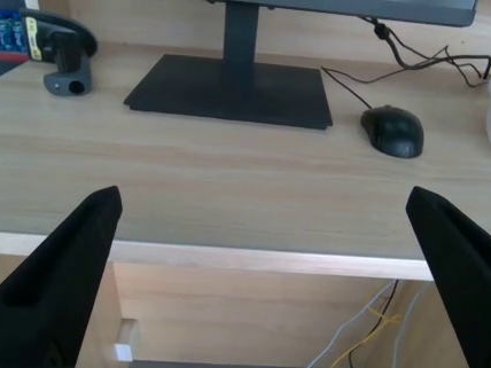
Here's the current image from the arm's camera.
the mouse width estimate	6.4cm
